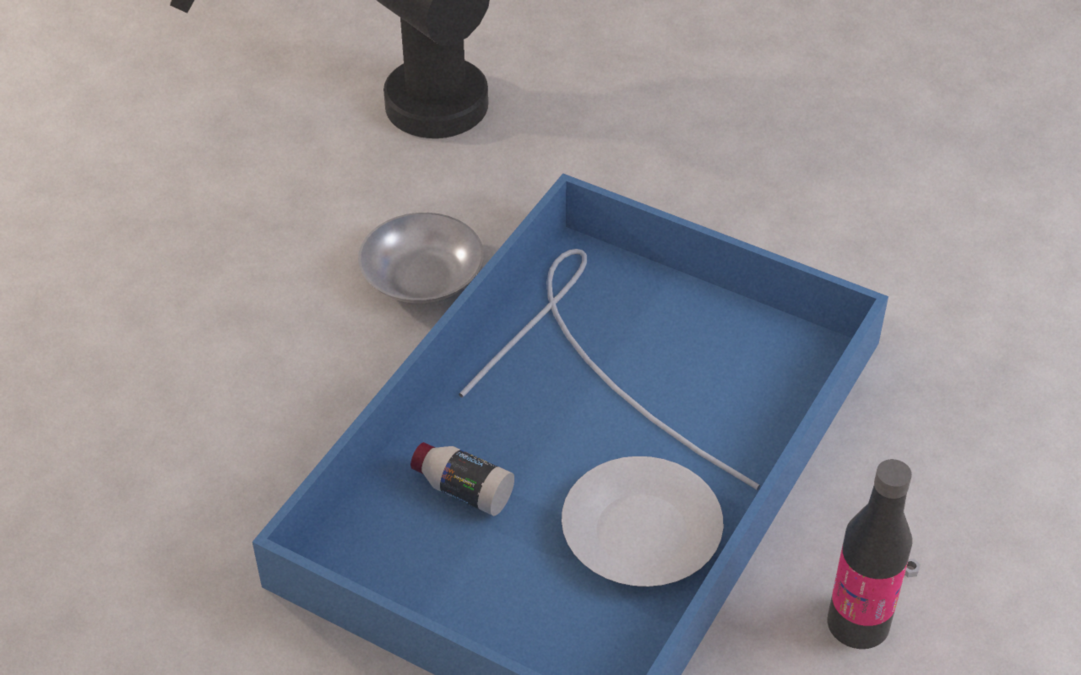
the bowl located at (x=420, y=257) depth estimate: 2.0 m
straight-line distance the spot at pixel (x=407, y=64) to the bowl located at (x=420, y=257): 0.3 m
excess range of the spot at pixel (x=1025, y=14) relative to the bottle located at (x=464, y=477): 0.6 m
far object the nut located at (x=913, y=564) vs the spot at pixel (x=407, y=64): The spot at pixel (x=407, y=64)
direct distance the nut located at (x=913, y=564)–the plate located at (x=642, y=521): 0.3 m
